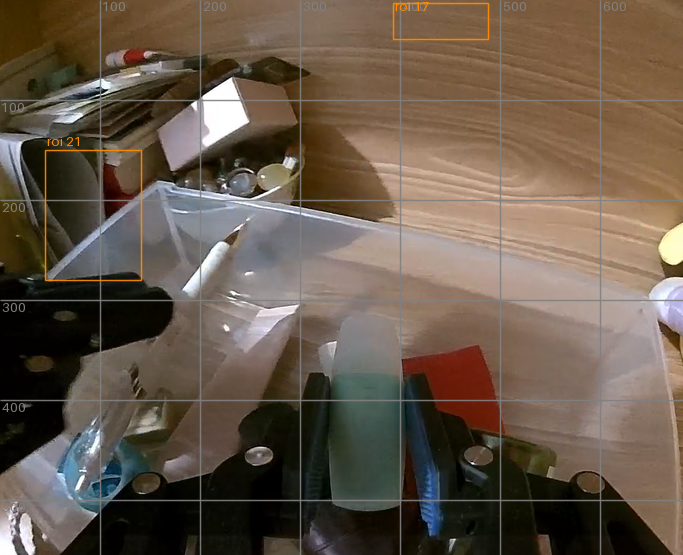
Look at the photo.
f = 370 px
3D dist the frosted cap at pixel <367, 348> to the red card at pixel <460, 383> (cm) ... 4.9
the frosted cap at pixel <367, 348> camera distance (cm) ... 12.9
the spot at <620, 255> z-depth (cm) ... 23.4
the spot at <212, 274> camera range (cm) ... 16.1
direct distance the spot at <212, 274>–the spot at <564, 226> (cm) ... 24.4
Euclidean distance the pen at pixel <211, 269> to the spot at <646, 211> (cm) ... 29.2
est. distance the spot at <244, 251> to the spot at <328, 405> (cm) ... 10.9
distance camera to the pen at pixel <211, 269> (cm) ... 16.1
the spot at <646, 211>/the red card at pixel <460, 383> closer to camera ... red card at pixel <460, 383>
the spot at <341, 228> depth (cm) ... 15.8
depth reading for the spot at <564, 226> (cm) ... 24.3
